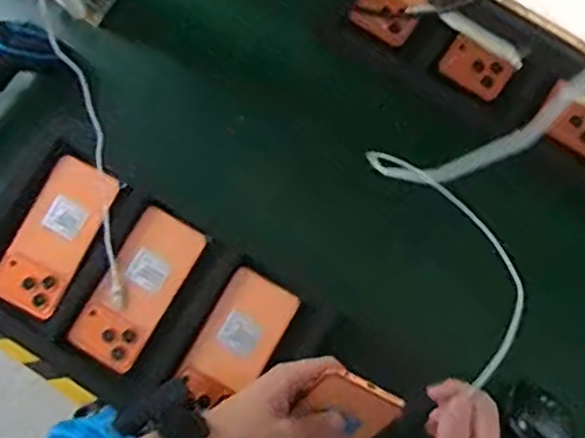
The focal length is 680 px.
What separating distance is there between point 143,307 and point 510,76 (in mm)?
476

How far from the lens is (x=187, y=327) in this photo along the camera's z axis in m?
0.714

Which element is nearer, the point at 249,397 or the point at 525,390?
the point at 249,397

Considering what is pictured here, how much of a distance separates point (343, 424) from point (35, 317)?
0.345 m

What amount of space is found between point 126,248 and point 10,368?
3.218 ft

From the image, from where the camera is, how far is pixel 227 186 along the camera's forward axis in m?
0.731

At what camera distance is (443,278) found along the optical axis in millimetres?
681

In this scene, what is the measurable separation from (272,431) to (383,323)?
0.178m

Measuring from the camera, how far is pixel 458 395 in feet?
1.715

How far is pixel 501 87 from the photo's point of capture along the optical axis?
76.0 cm

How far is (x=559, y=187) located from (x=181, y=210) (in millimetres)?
418

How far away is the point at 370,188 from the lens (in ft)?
2.315

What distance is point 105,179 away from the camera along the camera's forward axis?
73.6 centimetres

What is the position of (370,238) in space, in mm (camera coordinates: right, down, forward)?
(81, 20, 698)

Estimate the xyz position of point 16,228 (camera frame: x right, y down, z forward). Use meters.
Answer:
(-0.293, 0.011, 0.744)

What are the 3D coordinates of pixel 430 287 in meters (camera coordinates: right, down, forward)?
(0.141, 0.070, 0.685)

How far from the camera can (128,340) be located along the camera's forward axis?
715 mm

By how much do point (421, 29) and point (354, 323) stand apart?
33.9cm

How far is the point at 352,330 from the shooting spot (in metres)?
0.687

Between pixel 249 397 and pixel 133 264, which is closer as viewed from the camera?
pixel 249 397

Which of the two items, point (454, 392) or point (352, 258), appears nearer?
point (454, 392)
